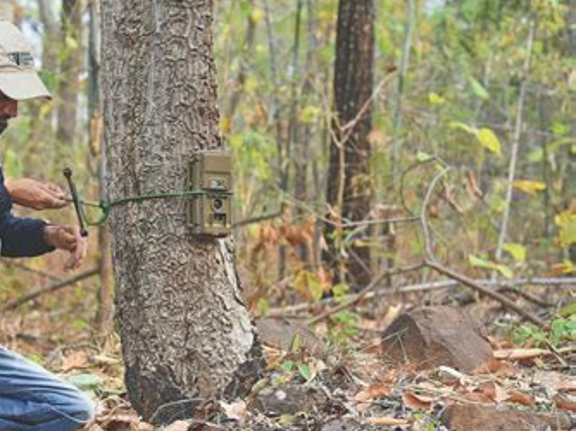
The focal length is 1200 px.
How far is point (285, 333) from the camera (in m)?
5.135
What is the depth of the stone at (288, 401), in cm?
405.1
